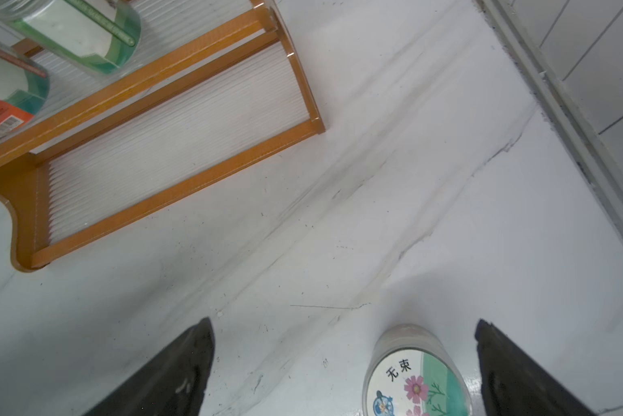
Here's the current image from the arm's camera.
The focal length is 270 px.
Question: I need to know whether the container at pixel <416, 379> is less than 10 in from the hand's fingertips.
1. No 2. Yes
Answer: 2.

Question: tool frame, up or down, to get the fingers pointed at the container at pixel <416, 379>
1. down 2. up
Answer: 1.

